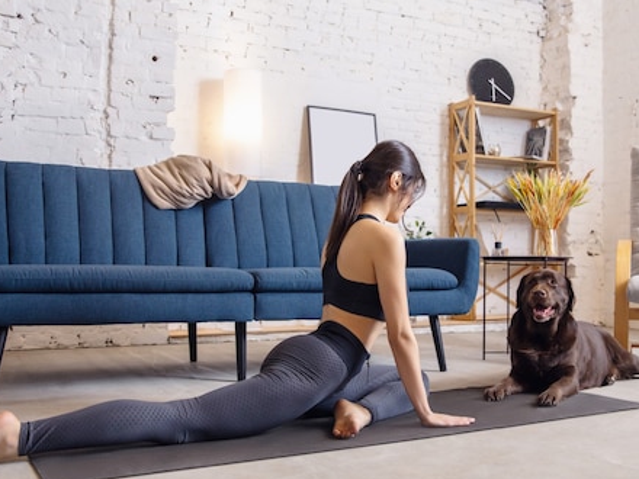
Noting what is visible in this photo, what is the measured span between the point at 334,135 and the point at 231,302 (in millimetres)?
2562

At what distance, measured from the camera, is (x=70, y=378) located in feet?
10.0

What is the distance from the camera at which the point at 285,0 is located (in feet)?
17.1

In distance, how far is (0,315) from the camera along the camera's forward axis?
99.6 inches

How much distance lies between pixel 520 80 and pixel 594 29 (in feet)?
2.59

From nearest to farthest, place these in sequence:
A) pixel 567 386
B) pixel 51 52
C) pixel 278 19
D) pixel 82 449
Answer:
pixel 82 449 < pixel 567 386 < pixel 51 52 < pixel 278 19

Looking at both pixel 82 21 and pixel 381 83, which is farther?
pixel 381 83

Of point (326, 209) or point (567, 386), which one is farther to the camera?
point (326, 209)

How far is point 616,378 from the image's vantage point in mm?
2874

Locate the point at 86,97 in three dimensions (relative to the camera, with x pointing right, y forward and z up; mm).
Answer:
(-1386, 4288, 843)

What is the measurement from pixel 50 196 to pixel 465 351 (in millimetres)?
2372

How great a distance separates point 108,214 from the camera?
3.38 meters

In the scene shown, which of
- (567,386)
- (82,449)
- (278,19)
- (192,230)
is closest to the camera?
(82,449)

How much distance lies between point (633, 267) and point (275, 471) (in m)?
2.89

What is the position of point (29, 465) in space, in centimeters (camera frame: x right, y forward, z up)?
(-66, 164, -52)

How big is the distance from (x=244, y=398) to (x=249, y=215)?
199cm

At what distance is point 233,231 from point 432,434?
199 centimetres

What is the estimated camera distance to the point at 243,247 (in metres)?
3.60

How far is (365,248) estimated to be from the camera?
72.1 inches

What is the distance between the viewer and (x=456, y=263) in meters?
3.35

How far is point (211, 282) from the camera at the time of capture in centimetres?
283

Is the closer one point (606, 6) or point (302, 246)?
point (302, 246)

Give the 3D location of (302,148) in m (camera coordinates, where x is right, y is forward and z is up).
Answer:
(-0.12, 5.15, 0.66)
